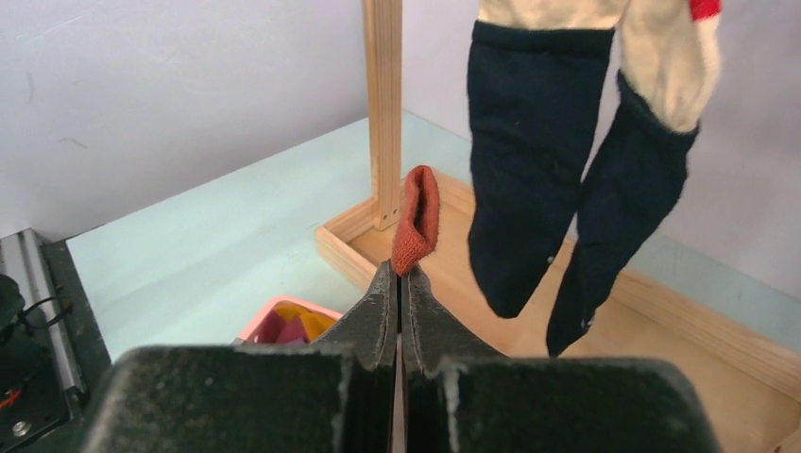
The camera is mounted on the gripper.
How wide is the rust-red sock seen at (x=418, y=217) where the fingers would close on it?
13 mm
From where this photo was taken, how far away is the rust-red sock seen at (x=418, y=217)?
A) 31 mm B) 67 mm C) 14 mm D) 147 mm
D)
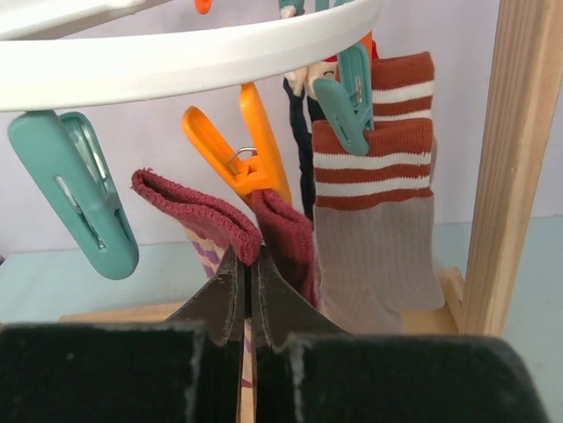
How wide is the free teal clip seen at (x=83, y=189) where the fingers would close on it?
20 mm
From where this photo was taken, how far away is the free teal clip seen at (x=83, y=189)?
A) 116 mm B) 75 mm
A)
